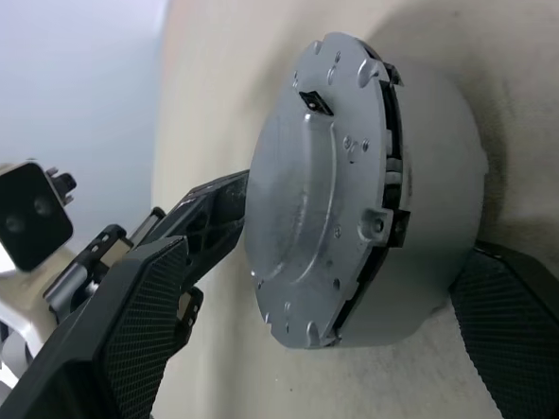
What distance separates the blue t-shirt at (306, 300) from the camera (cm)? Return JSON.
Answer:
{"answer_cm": null}
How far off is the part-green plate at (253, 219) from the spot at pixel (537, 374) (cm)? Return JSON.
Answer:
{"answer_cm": null}
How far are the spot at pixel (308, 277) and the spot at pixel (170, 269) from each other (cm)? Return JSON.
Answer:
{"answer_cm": 3.7}
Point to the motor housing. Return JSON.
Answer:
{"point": [444, 223]}
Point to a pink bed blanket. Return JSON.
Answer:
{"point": null}
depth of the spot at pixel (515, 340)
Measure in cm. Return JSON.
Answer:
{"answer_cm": 7.2}
